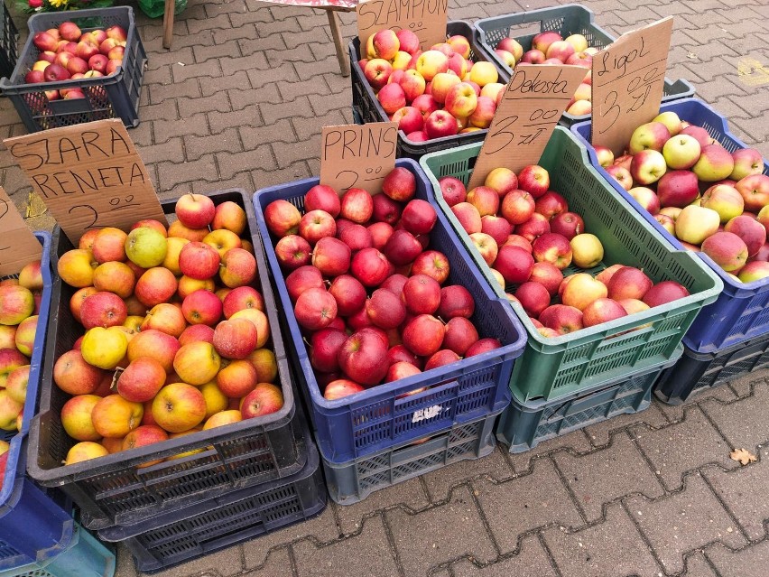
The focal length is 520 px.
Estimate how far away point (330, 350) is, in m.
1.850
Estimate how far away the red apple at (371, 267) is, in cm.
207.2
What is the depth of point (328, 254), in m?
2.037
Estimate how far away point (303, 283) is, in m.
1.960
